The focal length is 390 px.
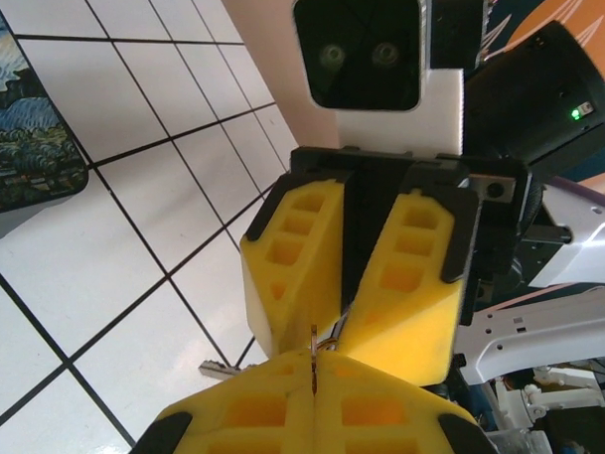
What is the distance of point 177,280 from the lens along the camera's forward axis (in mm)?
319

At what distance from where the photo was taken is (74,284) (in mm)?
245

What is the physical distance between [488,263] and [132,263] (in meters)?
0.239

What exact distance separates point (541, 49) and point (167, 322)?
0.945 ft

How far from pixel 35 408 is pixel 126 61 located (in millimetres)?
295

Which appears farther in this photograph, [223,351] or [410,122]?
[223,351]

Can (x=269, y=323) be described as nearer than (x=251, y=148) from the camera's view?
Yes

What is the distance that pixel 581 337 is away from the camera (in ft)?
1.172

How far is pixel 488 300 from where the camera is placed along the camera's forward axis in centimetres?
17.2

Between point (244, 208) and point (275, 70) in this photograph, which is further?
point (275, 70)

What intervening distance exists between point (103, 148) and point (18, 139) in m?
0.139

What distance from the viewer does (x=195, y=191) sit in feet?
1.245

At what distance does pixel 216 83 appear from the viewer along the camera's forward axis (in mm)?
490

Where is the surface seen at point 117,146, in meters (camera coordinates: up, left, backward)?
(0.065, 0.149, -0.316)

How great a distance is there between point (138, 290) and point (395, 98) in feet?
0.751

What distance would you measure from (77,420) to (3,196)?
5.35 inches

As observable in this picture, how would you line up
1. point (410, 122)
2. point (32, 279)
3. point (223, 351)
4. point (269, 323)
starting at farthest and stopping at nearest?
point (223, 351) → point (32, 279) → point (410, 122) → point (269, 323)

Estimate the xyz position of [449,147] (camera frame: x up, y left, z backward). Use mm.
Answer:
(31, -56, -150)

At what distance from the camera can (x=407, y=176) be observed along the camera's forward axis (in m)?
0.134

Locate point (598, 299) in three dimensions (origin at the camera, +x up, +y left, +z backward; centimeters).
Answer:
(-7.0, -28.4, -37.1)

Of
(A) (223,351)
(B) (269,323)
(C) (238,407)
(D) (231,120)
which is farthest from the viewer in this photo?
(D) (231,120)

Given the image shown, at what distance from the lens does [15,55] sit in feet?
0.604

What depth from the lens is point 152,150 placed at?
0.350m
